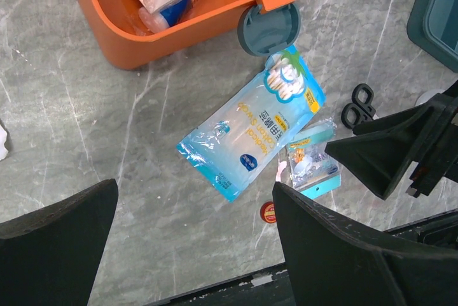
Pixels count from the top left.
Query: Where is the blue packet at [229, 148] left-right relative to the gripper fingers, and how far?
Result: 31 mm to the right
Query: Tell me whether the jaws would still fall short of the blue packet at [229, 148] once pushed 210 mm along their axis. Answer yes or no.
Result: No
